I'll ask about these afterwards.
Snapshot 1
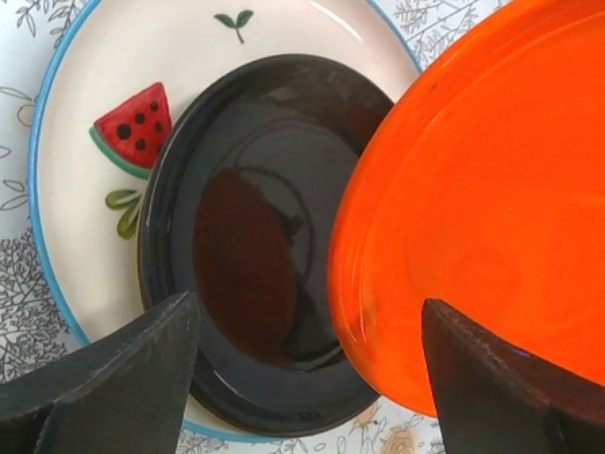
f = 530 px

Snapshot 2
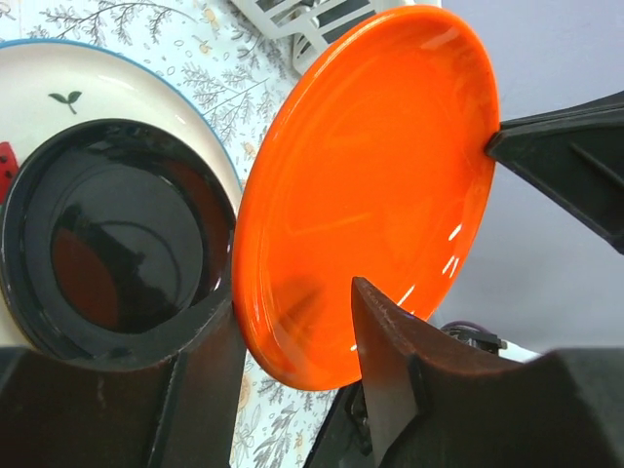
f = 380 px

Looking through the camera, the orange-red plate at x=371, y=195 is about 6.5 inches away.
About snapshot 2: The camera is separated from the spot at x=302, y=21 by 15.2 inches.
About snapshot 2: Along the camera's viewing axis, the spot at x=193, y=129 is 11.3 inches out.
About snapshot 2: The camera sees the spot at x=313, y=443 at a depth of 14.9 inches.
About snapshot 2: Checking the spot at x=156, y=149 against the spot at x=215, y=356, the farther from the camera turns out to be the spot at x=156, y=149.
